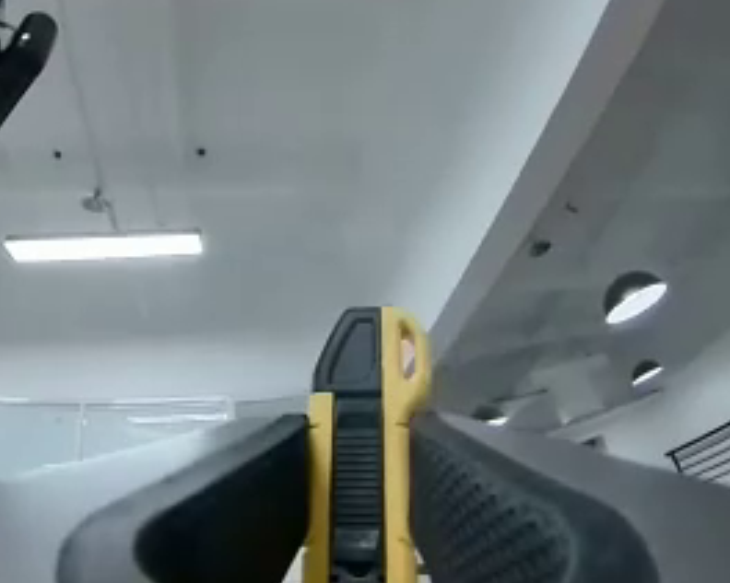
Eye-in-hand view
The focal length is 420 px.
The depth at point [676, 17] is 2.48 m.
Point [443, 109] is at a depth of 1.88 m.
Between point [131, 12] and point [405, 266], the distance is 2.29 m.
The distance between the lens and point [405, 266] is 2.55 m.
The distance from point [443, 109] to point [264, 142] is 1.54 m.
The Euclidean distance from point [410, 225] to point [676, 17] measures 2.88 m.
